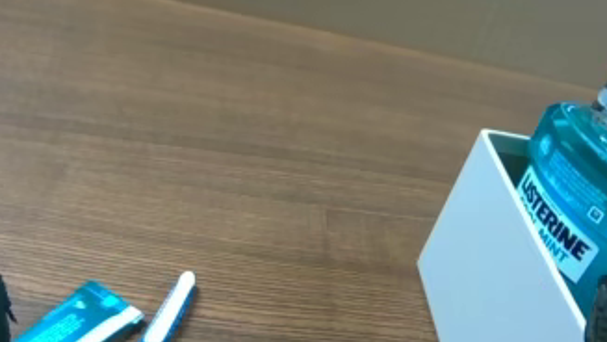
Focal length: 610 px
**Question:** Suppose you stand behind the camera facing the same way. Which shoulder, right or left, is the blue-and-white toothbrush @ (171,313) closer to?
**Answer:** left

**Question:** If the blue-and-white toothbrush @ (171,313) slid steadily rightward across the picture while the blue bottle @ (600,188) stayed put, would their side-to-side gap shrink at first?
**Answer:** yes

**Question:** Someone who gets it wrong says the blue bottle @ (600,188) is on which side of the gripper in the camera view, left or right?
**Answer:** left

**Question:** For a loop over y counting up from 0 in top-left-origin pixel coordinates, which is reached first, the blue bottle @ (600,188) or the blue-and-white toothbrush @ (171,313)?
**Answer:** the blue bottle

